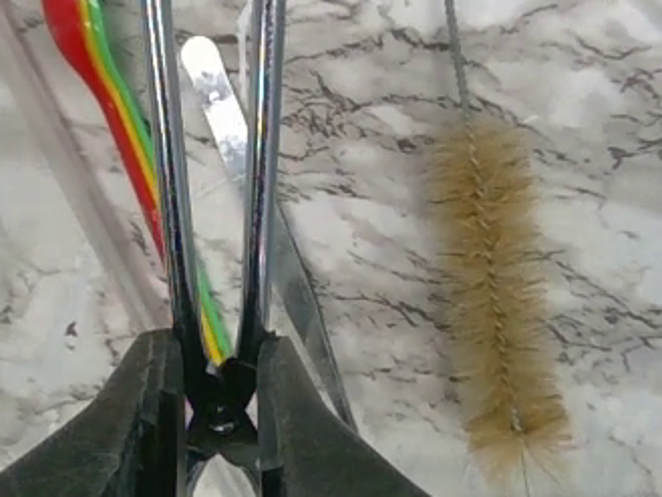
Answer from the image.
1. Distance of the spot at pixel (15, 166) from the lens? Tell me briefly.
Looks like 23.3 cm.
2. Need depth of the spot at pixel (347, 326) from the camera. Tell me briefly.
Around 24.3 cm.
3. Is the separation between the spot at pixel (475, 182) and the camera under 29 cm?
Yep.
4. How much farther from the camera is the spot at pixel (473, 9) than the spot at pixel (238, 395)? Tell me briefly.
Close to 8.8 cm.
5. If I'm looking through this camera, how far away is the spot at pixel (498, 375)? Tell me briefly.
23.0 cm.
